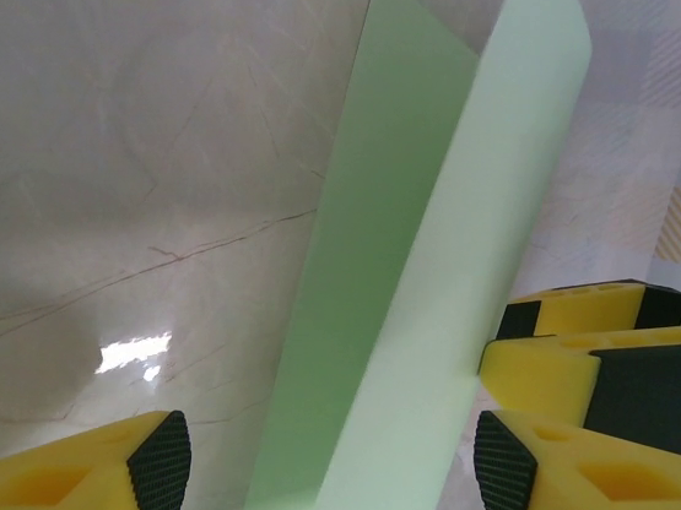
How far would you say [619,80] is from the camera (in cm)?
29.0

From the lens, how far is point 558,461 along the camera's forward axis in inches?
2.71

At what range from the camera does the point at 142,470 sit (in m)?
0.072

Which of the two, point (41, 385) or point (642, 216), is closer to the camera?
point (41, 385)

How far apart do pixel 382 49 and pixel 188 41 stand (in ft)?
0.197

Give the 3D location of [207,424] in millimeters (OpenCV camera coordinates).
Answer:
(-35, 45, 125)

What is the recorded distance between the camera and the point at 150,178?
95mm

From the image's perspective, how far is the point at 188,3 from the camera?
0.091m

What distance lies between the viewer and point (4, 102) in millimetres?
74

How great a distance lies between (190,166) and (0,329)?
4.7cm

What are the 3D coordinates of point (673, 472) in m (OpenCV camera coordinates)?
(0.045, 0.029, 0.066)

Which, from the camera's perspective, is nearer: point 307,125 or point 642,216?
point 307,125

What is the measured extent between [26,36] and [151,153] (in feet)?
0.091

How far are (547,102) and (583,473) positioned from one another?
0.103 metres

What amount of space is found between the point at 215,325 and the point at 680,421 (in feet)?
0.390

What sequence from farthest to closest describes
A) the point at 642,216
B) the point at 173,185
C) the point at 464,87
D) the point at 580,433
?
the point at 642,216 → the point at 464,87 → the point at 173,185 → the point at 580,433

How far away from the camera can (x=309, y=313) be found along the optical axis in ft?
0.468

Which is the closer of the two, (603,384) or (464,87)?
(603,384)

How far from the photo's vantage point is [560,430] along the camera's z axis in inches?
3.10

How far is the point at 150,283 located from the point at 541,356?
0.354 feet

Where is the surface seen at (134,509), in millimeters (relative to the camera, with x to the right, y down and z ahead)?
(-30, 37, 69)

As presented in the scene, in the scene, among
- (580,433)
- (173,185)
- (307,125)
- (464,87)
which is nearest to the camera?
(580,433)

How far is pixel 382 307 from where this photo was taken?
0.558 ft
